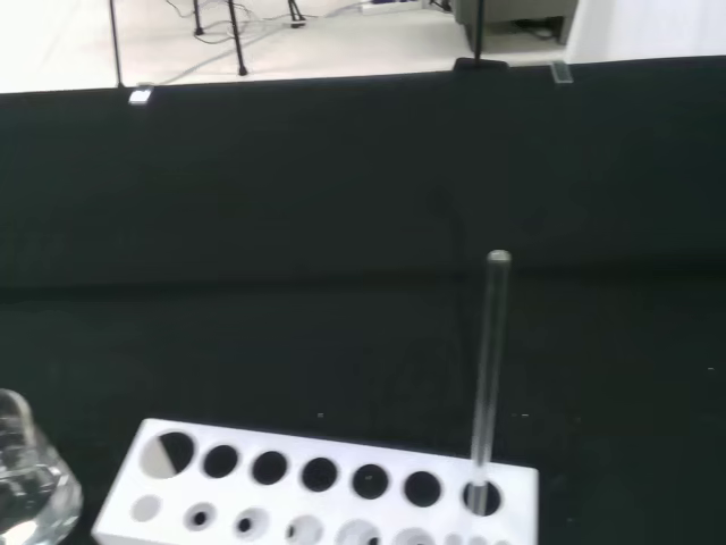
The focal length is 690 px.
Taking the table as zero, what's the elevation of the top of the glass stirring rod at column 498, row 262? 24.4 centimetres
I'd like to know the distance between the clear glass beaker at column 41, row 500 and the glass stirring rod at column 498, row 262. 32.9 centimetres
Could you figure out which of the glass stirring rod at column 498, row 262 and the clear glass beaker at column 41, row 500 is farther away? the clear glass beaker
